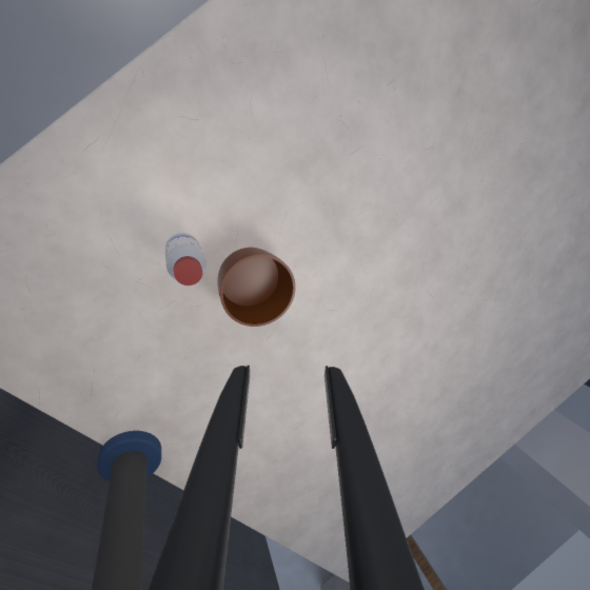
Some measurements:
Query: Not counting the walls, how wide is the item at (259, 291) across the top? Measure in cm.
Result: 9.5
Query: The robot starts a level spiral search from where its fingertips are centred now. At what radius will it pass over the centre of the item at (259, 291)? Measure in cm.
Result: 11.0
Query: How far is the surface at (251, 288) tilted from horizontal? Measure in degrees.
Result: 0
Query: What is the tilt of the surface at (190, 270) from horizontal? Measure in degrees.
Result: 0
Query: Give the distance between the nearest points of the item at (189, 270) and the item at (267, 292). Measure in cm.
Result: 2.7
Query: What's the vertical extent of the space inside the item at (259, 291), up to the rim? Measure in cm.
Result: 5.3
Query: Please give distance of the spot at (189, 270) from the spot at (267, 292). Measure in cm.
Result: 16.4
